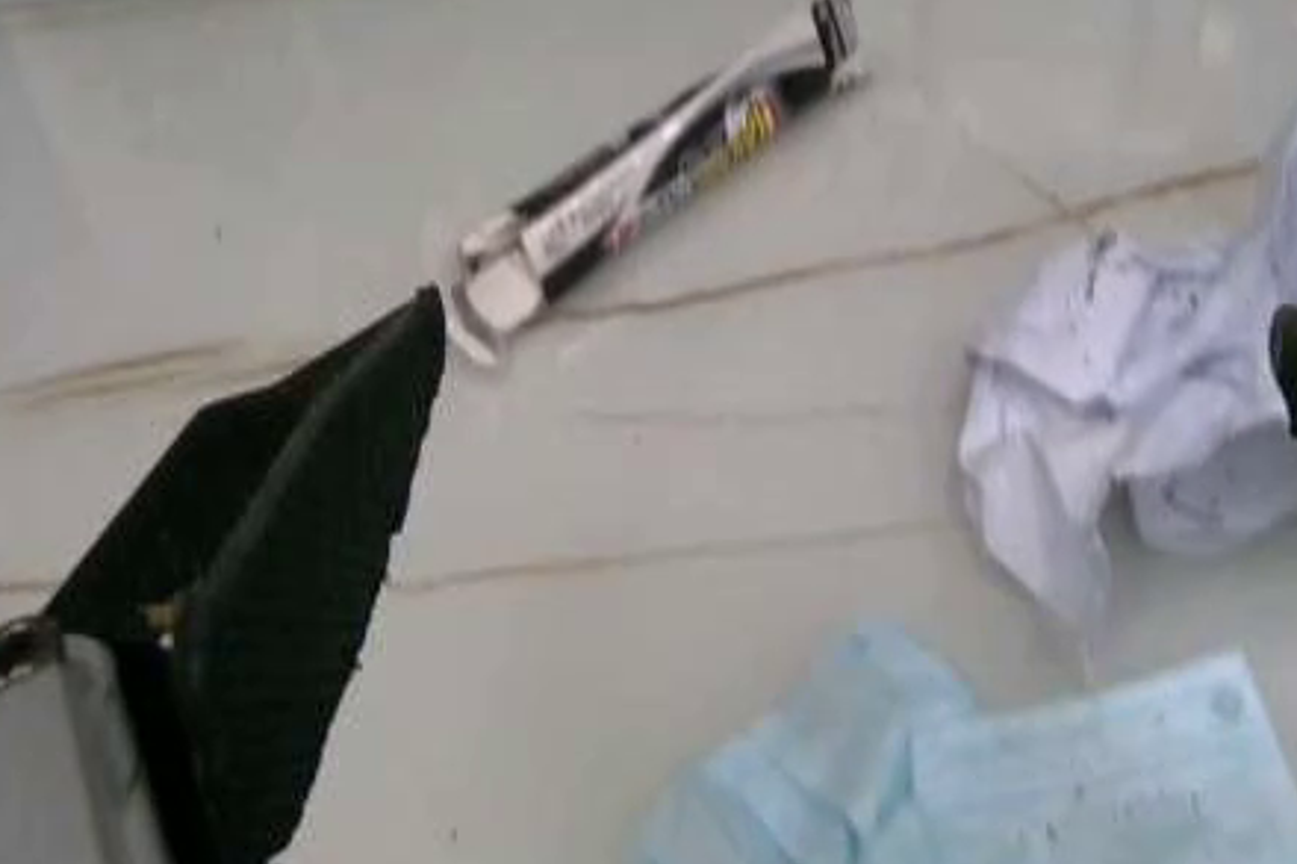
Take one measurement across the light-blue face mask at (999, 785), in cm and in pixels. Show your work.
Actual span ~ 14.2 cm
Opposite edges: (669, 788), (1291, 783)
Span in the image = sqrt((1291 - 669)**2 + (788 - 783)**2) = 622 px
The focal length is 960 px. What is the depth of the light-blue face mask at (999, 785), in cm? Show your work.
Distance = focal length * actual span / span in the image = 960 * 14.2 / 622 = 21.9 cm
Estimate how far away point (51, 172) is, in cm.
50.1
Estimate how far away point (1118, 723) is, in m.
0.227
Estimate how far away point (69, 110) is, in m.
0.549
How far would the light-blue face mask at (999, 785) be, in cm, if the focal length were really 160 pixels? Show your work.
Distance = focal length * actual span / span in the image = 160 * 14.2 / 622 = 3.7 cm
